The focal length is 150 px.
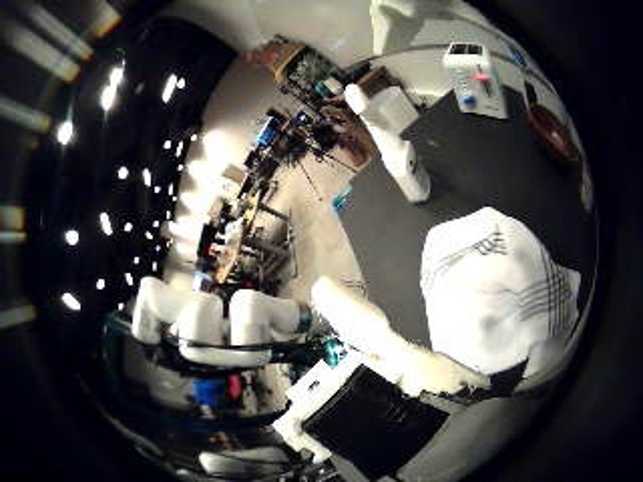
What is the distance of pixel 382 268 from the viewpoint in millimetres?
348

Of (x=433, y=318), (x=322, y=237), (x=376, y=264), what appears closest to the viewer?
(x=433, y=318)

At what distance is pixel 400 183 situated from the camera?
279 mm

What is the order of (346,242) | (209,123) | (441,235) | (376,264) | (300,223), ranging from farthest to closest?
1. (209,123)
2. (300,223)
3. (346,242)
4. (376,264)
5. (441,235)

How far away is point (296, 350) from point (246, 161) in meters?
6.178

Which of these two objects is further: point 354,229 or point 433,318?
point 354,229

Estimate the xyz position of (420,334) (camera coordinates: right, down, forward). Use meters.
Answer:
(0.194, 0.184, 0.228)

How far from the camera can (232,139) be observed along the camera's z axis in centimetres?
429.4

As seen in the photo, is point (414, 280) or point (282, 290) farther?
point (282, 290)

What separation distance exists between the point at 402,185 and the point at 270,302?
1.290 ft

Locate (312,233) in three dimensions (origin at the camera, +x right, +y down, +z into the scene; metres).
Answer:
(-0.105, -0.069, 2.063)

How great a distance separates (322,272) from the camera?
5.479 ft

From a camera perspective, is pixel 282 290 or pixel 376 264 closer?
pixel 376 264

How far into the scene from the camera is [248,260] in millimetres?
4041

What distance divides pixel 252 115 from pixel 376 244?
235.08 inches

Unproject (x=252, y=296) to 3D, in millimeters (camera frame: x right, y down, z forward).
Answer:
(-152, 128, 312)

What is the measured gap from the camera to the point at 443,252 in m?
0.236

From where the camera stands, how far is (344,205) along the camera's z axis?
0.534m

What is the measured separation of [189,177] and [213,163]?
1.246m

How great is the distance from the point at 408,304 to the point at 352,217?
0.305 metres

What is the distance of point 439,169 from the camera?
0.299 meters

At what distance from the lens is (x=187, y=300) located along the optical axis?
0.243 metres

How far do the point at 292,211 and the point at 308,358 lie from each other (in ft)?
8.419
